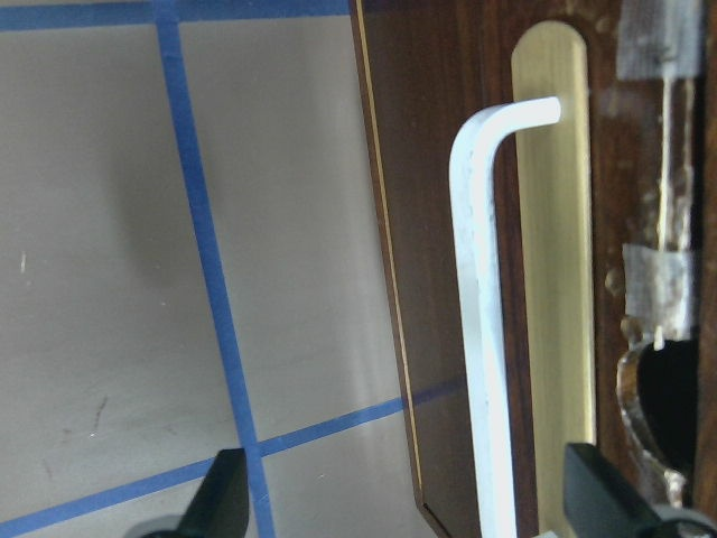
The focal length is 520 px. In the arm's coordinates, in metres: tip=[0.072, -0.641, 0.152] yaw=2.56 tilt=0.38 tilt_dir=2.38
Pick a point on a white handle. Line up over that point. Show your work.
White handle: pixel (476, 142)
Going straight down, the gripper lands at: (286, 327)
Offset right in the picture: about 0.019 m
Offset up in the picture: about 0.094 m
Picture right, in the arm's axes = (cos(yaw), sin(yaw)) = (cos(2.56), sin(2.56)) = (-0.836, 0.549)
Picture up, in the arm's axes = (-sin(yaw), cos(yaw)) = (-0.549, -0.836)
Move = offset right * picture right + offset up * picture up = 0.019 * (-0.836, 0.549) + 0.094 * (-0.549, -0.836) = (-0.067, -0.068) m
Goal = tip + move = (0.072, -0.641) + (-0.067, -0.068) = (0.005, -0.709) m
Length of the move = sqrt((-0.067)^2 + (-0.068)^2) = 0.095 m
Lined up before moving (within 0.02 m)? 0.095 >= 0.02, so no
